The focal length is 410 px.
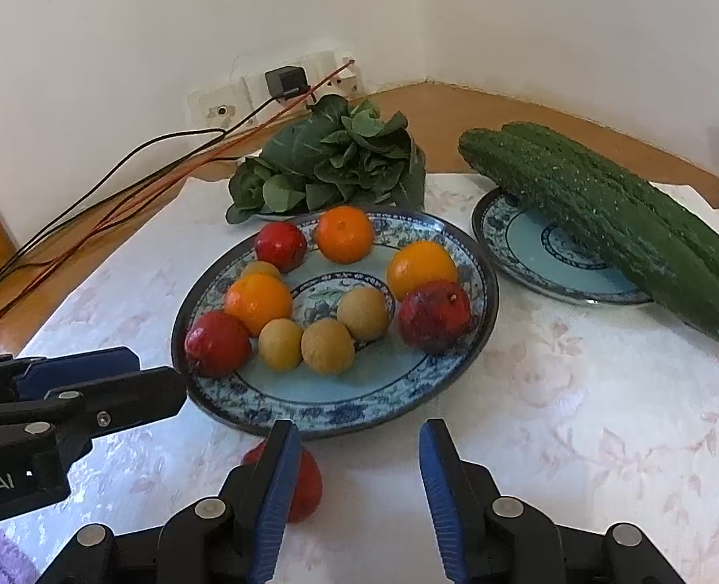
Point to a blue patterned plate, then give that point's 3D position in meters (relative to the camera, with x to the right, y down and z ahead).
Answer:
(362, 392), at (0.001, 0.044, 0.175)

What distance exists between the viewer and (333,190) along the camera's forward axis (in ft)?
0.952

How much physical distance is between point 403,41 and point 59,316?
67.1 centimetres

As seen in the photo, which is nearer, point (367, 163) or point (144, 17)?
point (367, 163)

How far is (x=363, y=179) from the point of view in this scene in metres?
0.292

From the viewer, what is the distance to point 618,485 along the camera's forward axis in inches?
4.83

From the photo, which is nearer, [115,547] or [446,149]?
[115,547]

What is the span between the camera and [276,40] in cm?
52.8

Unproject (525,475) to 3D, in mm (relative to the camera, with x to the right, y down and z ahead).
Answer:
(65, 70, 137)

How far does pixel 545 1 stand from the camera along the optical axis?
1.292 feet

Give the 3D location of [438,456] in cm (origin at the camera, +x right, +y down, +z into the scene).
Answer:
(2.0, 4.1, 9.6)

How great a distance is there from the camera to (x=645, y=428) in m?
0.137

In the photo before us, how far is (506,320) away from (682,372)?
100 millimetres

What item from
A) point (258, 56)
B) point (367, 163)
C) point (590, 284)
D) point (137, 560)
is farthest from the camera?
point (258, 56)

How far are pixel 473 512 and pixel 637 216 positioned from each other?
175 mm

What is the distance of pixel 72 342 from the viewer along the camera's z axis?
252 millimetres

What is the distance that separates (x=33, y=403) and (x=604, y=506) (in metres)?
0.197

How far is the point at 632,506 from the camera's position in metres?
0.114
